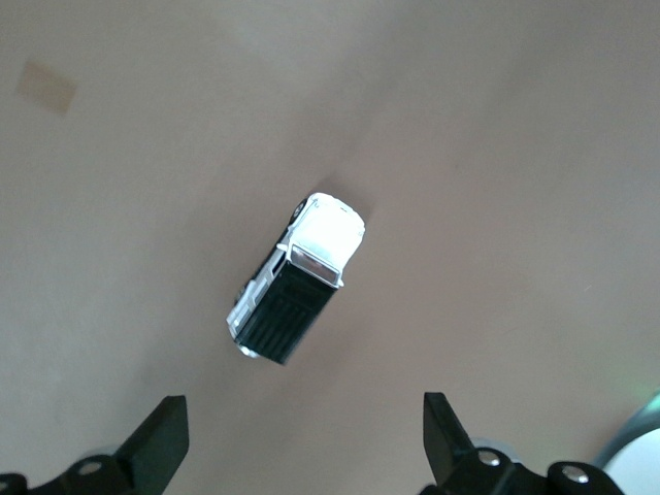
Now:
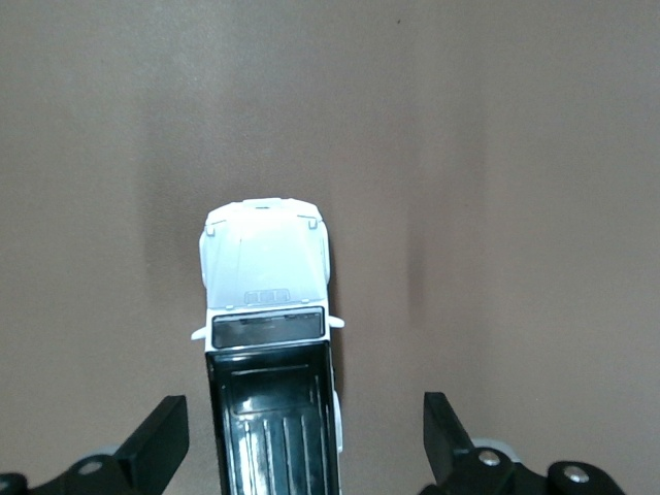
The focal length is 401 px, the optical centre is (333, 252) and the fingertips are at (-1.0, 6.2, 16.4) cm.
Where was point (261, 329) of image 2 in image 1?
[310, 263]
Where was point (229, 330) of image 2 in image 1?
[296, 255]
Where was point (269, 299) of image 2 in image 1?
[320, 253]
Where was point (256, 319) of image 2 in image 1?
[310, 258]
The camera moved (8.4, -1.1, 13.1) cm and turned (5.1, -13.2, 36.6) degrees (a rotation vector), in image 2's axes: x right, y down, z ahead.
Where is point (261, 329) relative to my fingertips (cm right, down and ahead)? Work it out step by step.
Match in image 1: (310, 263)
Lens distortion: small
Without the rotation = (310, 263) rotated by (-5.1, 13.2, -36.6) degrees = (420, 280)
Disparity in x = 420 - 261 = 159 px
Pixels from centre = 420 - 333 = 87 px
Depth = (focal length × move right - pixels from centre × move ahead) / disparity = (401 × 8.4 - 87 × 13.1) / 159 = (3368.4 - 1139.7) / 159 = 2228.7 / 159 = 14.0 cm
Right of the camera = (x - centre x) × depth / focal length = (261 - 333) × 14.0 / 401 = -2.5 cm
Down from the camera = (y - centre y) × depth / focal length = (329 - 252) × 14.0 / 401 = 2.7 cm
From the fingertips = (right, down, depth) - fingertips = (-2.5, 2.7, 14.0) - (-1.0, 6.2, 16.4) = (-1.5, -3.5, -2.4) cm
Between the fingers? no
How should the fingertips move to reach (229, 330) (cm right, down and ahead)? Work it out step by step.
Match in image 1: (296, 255)
Lens distortion: small
Without the rotation = (296, 255) rotated by (-5.1, 13.2, -36.6) degrees = (403, 282)
Disparity in x = 403 - 229 = 174 px
Pixels from centre = 403 - 333 = 70 px
Depth = (focal length × move right - pixels from centre × move ahead) / disparity = (401 × 8.4 - 70 × 13.1) / 174 = (3368.4 - 917) / 174 = 2451.4 / 174 = 14.1 cm
Right of the camera = (x - centre x) × depth / focal length = (229 - 333) × 14.1 / 401 = -3.7 cm
Down from the camera = (y - centre y) × depth / focal length = (330 - 252) × 14.1 / 401 = 2.7 cm
From the fingertips = (right, down, depth) - fingertips = (-3.7, 2.7, 14.1) - (-1.0, 6.2, 16.4) = (-2.7, -3.5, -2.3) cm
Between the fingers? no
